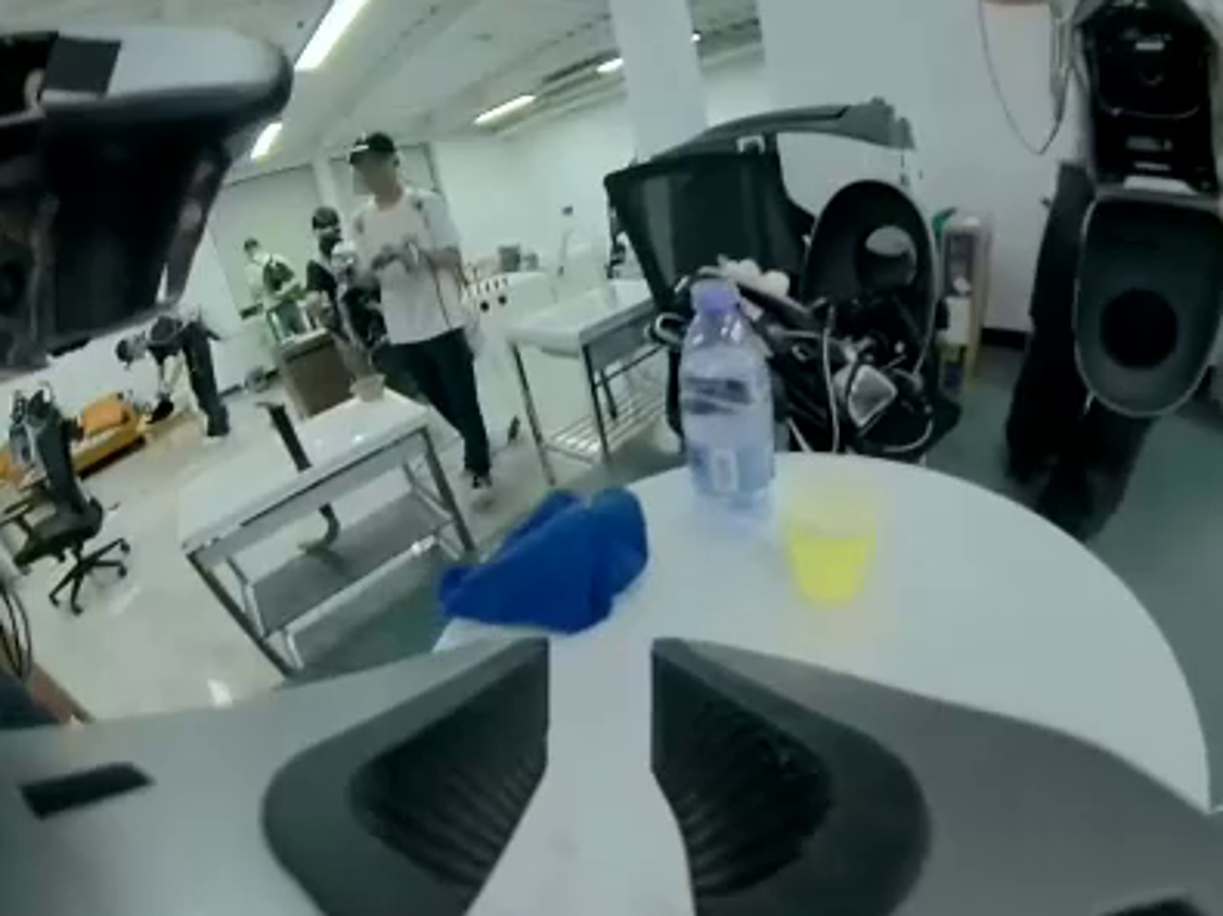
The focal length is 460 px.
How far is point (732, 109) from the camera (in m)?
4.307
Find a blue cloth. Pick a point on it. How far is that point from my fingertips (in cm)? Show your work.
Where the fingertips would meet: pixel (570, 628), depth ≈ 10.7 cm
Blue cloth: pixel (555, 561), depth ≈ 30.5 cm
Ahead = object depth - fingertip depth = 30.5 - 10.7 = 19.8 cm
Right of the fingertips ≈ -2.2 cm
Down from the fingertips ≈ 5.0 cm
Straight-line distance = √(ahead² + right² + down²) = √(19.8² + (-2.2)² + 5.0²) = 20.5 cm
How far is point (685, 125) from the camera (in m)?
1.659
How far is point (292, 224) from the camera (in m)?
4.851
